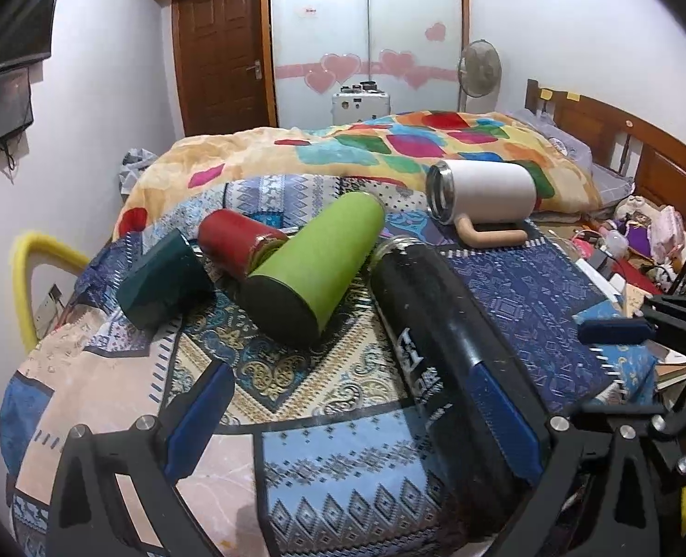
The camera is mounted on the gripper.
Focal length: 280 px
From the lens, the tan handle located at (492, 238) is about 28.4 cm away.
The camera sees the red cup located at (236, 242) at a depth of 23.4 cm.
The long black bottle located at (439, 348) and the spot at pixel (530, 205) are 28.3 cm apart.
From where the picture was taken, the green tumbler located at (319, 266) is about 19.2 cm away.
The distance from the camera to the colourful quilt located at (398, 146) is 70.7 cm.
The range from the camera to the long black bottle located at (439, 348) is 13.4 cm.
